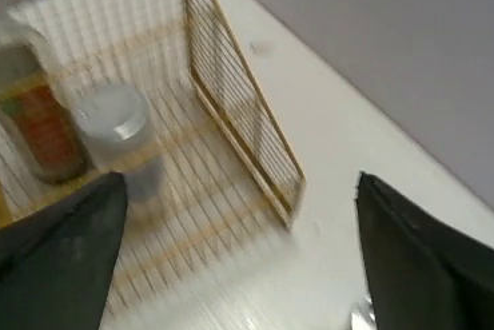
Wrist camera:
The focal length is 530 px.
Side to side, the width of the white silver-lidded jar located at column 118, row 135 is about 56 millimeters.
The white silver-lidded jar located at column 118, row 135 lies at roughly 407 millimeters from the camera.
